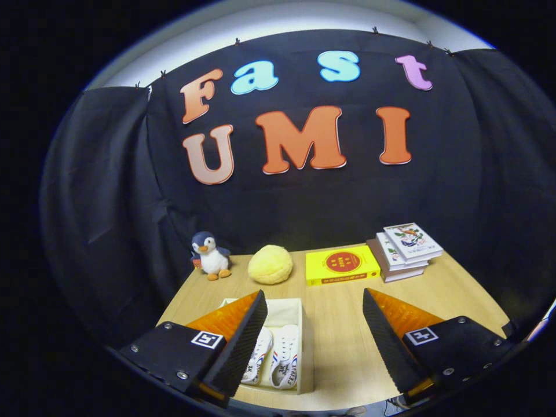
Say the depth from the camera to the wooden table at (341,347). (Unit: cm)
32.5
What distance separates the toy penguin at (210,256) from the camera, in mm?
701
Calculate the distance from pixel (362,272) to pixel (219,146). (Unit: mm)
857
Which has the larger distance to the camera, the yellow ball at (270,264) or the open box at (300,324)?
yellow ball
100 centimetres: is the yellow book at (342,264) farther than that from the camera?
No
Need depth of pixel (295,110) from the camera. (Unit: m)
0.717
